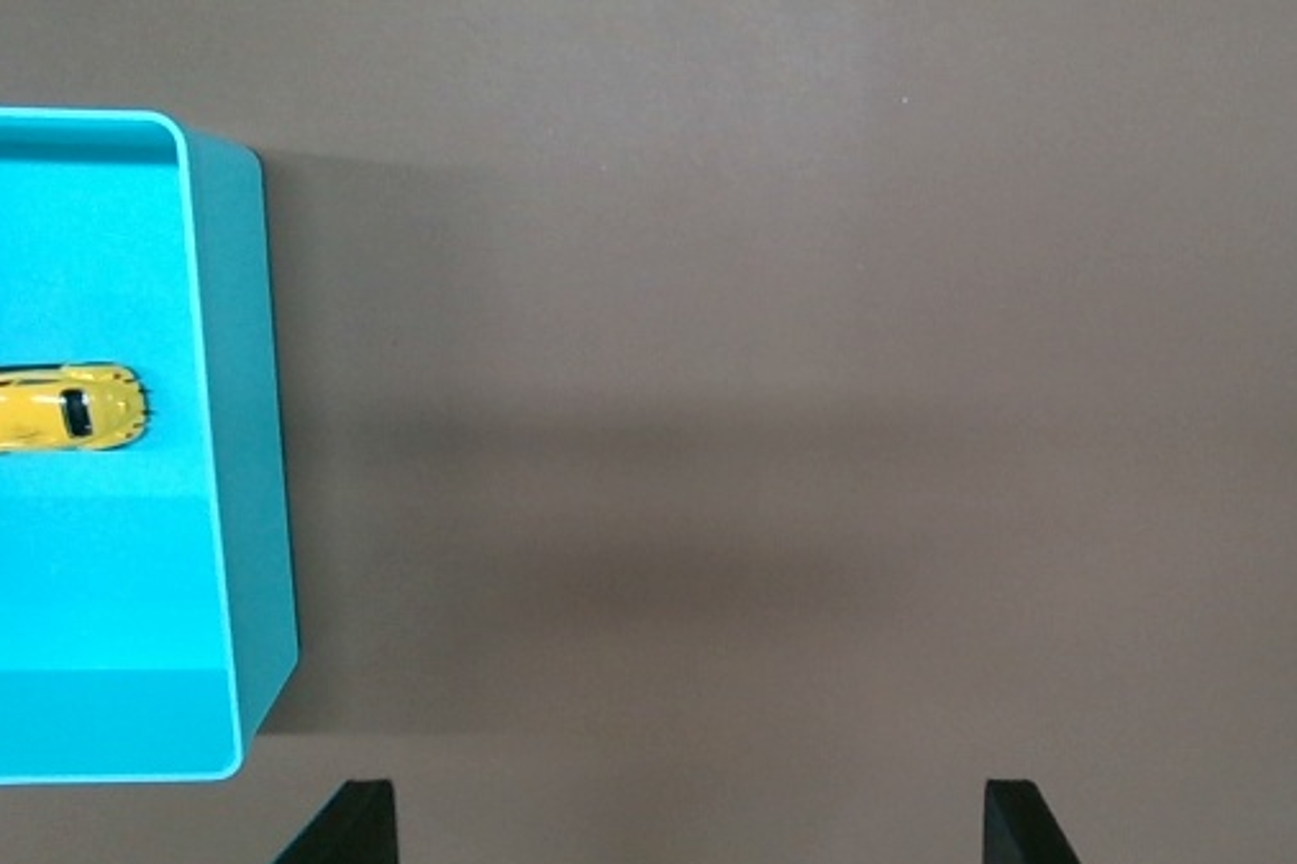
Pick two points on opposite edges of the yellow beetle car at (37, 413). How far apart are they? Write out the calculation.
Physical span ≈ 4.3 cm
Endpoints: (36, 368), (39, 450)
Span in the image = sqrt((39 - 36)^2 + (450 - 368)^2) = 82 px
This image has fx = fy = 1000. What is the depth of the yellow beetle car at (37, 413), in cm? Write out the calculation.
Distance = focal length * physical span / span in the image = 1000 * 4.3 / 82 = 52.4 cm
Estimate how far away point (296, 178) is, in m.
0.528
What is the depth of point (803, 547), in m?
0.595
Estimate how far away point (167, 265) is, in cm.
53.5
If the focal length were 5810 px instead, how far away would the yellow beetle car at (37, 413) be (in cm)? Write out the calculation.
Distance = focal length * physical span / span in the image = 5810 * 4.3 / 82 = 304.7 cm
